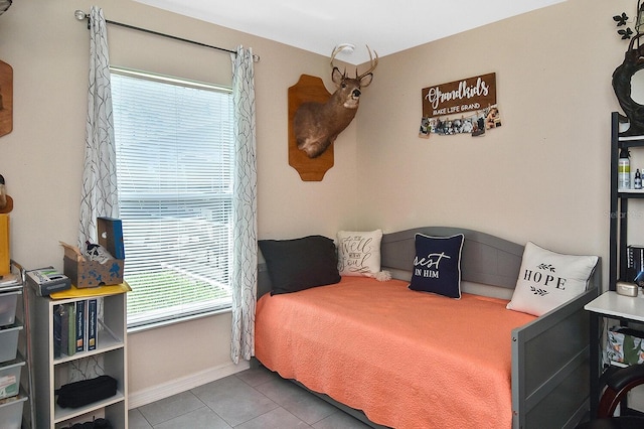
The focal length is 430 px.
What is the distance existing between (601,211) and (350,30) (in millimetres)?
2019

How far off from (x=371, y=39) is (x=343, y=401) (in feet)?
8.37

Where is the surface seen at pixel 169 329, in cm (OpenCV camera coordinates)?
(-100, 76, 283)

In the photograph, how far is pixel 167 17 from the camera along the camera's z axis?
2.75m

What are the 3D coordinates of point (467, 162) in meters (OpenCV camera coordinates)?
(1.06, -0.38, 3.12)

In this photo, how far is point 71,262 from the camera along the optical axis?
2.15 m

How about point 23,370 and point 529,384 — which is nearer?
point 529,384

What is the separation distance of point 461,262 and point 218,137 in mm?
1930

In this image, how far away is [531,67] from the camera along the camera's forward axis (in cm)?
278

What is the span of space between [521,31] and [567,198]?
1126 millimetres

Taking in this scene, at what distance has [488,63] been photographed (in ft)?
9.79

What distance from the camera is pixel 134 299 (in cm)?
269

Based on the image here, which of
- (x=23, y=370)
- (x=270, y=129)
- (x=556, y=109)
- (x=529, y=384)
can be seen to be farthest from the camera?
(x=270, y=129)

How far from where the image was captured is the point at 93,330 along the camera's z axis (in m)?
2.13

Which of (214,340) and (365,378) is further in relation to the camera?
(214,340)

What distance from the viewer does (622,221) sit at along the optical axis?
2.40 m

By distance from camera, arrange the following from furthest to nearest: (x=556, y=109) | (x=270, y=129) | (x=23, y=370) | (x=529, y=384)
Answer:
(x=270, y=129)
(x=556, y=109)
(x=23, y=370)
(x=529, y=384)

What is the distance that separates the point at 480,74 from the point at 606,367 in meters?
2.01

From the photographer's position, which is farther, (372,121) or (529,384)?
(372,121)

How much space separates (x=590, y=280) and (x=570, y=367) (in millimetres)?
597

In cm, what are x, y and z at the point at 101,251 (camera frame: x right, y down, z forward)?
(-113, 19, 221)

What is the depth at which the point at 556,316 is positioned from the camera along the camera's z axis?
6.52ft

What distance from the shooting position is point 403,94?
11.6 ft
